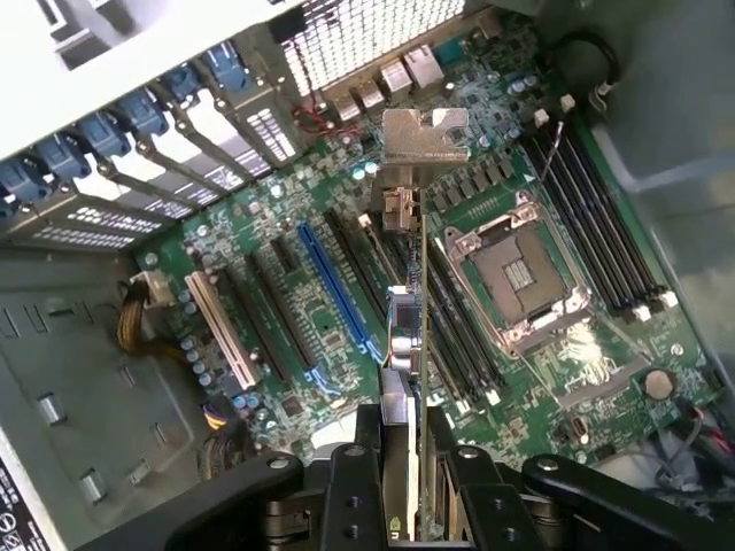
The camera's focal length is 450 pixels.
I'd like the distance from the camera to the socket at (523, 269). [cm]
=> In this image, the depth of the socket at (523, 269) is roughly 31.1 centimeters.
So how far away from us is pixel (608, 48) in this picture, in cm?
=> Seen from the camera, pixel (608, 48) lies at a depth of 25.8 centimeters.
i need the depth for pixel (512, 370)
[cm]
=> Pixel (512, 370) lies at roughly 31.2 centimeters from the camera.
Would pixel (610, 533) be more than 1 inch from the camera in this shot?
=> Yes
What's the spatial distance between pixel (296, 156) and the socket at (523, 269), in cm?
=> Between pixel (296, 156) and the socket at (523, 269), the distance is 17.3 centimeters.
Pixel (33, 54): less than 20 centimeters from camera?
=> No
